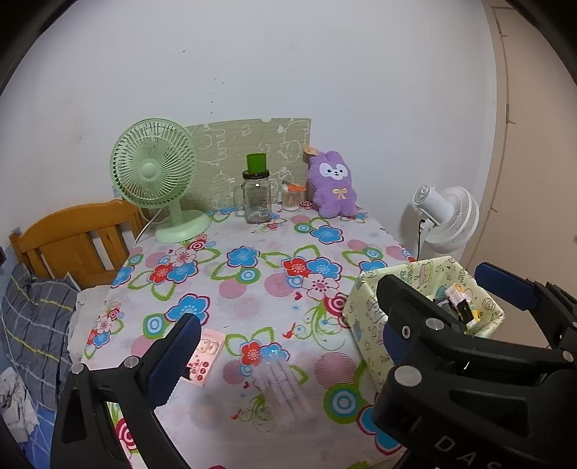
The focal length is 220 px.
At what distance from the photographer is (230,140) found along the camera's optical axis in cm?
59.2

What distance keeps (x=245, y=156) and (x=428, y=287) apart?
0.60 m

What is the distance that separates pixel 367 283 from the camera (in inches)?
11.20

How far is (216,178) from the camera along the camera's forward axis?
649 millimetres

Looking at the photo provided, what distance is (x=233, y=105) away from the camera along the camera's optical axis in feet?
1.75

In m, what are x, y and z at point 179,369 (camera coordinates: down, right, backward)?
(0.055, -0.052, -0.084)

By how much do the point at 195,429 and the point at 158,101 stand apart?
768 millimetres

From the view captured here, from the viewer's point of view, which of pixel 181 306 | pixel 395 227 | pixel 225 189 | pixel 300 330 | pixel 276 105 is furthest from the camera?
pixel 395 227

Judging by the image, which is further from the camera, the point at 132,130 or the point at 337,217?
the point at 337,217

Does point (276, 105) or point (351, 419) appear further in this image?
point (276, 105)

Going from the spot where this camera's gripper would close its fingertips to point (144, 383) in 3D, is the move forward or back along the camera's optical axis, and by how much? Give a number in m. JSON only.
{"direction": "back", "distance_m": 0.071}

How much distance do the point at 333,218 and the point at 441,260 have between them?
37.1 centimetres

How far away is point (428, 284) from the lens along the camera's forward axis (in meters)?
0.32

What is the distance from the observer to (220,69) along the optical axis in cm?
45.5

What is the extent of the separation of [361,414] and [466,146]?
3.910ft

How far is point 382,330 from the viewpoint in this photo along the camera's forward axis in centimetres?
21.7

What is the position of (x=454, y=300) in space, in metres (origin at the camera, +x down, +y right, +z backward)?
(0.069, 0.235, -0.250)

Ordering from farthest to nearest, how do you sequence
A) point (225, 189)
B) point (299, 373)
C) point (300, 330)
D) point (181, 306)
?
1. point (225, 189)
2. point (181, 306)
3. point (300, 330)
4. point (299, 373)

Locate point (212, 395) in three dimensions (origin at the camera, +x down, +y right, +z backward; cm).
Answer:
(18.4, -10.1, -23.0)

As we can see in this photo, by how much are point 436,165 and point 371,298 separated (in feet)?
2.91

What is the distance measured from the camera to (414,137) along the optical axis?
0.69 metres

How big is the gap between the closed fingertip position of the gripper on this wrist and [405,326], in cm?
7.3

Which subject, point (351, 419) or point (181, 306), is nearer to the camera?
point (351, 419)

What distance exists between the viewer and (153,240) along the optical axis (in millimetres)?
545

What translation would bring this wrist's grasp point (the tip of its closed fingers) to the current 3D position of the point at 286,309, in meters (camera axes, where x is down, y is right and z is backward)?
(0.059, -0.008, -0.226)

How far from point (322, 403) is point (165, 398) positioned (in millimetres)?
221

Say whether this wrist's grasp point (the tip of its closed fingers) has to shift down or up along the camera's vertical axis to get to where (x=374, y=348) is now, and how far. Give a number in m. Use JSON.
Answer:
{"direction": "down", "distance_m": 0.080}
